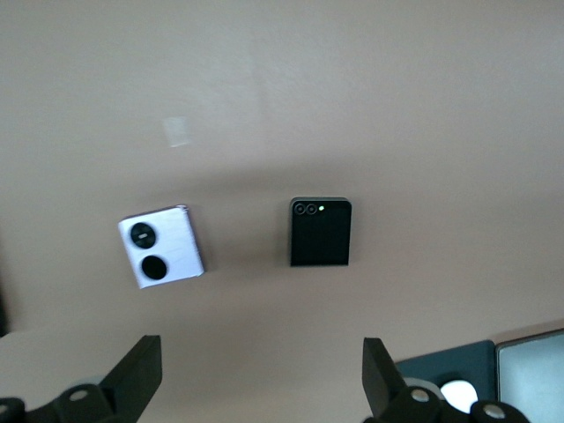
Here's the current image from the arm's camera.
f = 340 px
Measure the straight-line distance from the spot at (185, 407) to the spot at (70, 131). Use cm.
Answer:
37.6 cm
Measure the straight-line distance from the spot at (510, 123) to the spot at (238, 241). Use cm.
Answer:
35.7 cm
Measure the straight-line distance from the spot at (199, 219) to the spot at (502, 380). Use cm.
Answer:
48.8 cm
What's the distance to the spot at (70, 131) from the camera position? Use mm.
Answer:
363 mm
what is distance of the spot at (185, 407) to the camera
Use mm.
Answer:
460 mm
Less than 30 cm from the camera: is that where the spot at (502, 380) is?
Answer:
Nope
